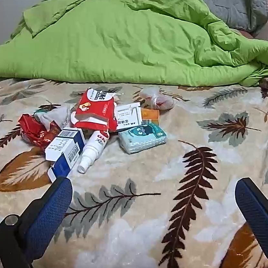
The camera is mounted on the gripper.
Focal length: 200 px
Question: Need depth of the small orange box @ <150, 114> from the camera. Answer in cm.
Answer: 41cm.

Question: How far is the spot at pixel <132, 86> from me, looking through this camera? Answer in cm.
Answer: 60cm.

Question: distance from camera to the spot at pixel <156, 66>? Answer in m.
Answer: 0.63m.

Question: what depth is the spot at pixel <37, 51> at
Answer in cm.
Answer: 63cm.

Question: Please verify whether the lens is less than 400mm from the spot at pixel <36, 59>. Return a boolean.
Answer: False

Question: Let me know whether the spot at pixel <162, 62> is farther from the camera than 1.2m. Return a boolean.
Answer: False

